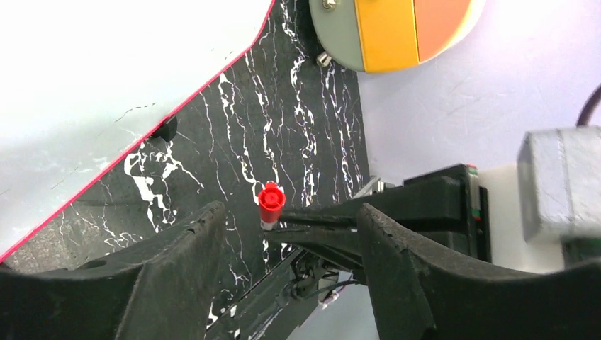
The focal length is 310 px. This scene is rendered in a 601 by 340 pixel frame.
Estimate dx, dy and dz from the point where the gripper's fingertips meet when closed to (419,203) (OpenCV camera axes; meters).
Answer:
(0.071, -0.001, 0.017)

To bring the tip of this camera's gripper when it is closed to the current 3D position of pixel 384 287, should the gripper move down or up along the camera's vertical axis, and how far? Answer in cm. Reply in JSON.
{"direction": "down", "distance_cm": 2.4}

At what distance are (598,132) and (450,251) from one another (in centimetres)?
8.0

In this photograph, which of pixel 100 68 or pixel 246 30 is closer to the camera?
pixel 100 68

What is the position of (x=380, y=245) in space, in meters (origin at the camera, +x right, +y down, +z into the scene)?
(0.032, 0.027, 0.116)

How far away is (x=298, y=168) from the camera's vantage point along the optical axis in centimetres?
49.5

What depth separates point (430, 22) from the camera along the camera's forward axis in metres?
0.407

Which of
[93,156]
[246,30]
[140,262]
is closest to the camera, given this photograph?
[140,262]

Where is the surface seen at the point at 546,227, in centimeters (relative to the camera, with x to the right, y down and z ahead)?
(9.3, 2.0, 11.2)

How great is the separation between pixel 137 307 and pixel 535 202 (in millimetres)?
139

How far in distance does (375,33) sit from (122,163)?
37.4 centimetres

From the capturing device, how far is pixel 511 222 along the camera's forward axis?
0.148m

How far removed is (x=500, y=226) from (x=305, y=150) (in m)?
0.376

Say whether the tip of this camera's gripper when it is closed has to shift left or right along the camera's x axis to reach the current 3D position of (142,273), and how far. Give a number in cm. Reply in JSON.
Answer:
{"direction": "left", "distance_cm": 3.5}

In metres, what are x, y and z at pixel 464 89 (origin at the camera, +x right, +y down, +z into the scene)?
(0.332, -0.163, 0.594)

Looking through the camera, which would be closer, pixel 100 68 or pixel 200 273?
pixel 200 273

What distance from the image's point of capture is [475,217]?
158 millimetres

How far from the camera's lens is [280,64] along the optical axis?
0.454 meters

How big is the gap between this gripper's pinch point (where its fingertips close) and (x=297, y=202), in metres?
0.348

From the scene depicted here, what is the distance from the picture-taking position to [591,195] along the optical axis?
0.350ft

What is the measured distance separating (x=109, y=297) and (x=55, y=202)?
0.181m

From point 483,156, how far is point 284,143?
429 millimetres

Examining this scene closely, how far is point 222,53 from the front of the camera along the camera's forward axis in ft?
0.972

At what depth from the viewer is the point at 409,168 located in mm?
711

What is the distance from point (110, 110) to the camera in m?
0.187

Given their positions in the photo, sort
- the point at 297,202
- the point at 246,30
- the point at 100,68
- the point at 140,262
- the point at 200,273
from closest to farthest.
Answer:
the point at 140,262, the point at 200,273, the point at 100,68, the point at 246,30, the point at 297,202
